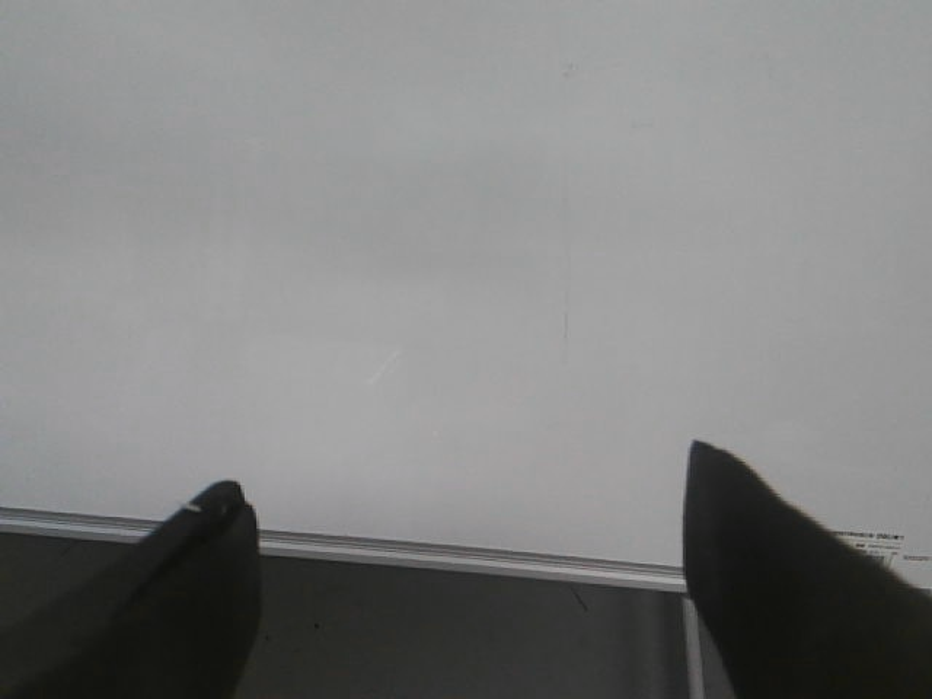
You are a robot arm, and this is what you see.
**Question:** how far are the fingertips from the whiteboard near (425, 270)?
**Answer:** 22.7 centimetres

